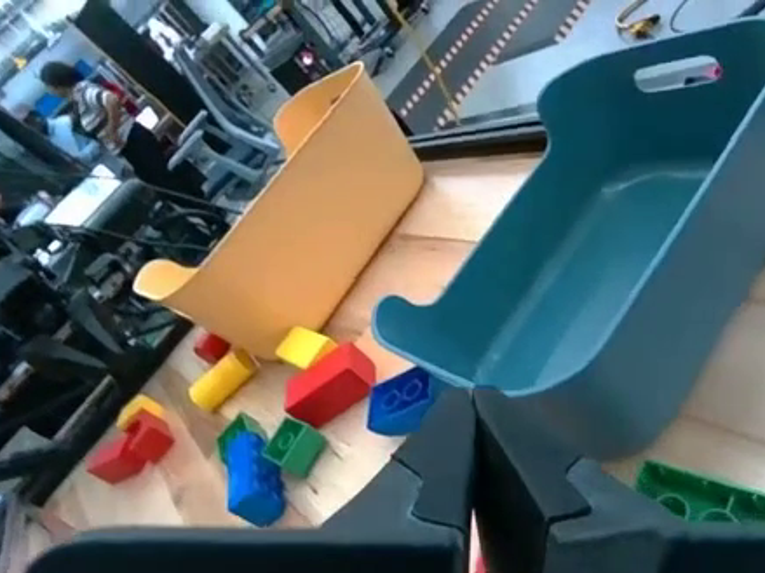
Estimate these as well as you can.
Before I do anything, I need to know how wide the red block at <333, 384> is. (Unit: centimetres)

3.8 centimetres

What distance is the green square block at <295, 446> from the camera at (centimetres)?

37.0 centimetres

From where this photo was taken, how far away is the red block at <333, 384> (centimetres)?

38.2 centimetres

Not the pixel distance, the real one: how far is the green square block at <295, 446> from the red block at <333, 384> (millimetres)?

48 millimetres

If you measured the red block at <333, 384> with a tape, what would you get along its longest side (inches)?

2.7 inches

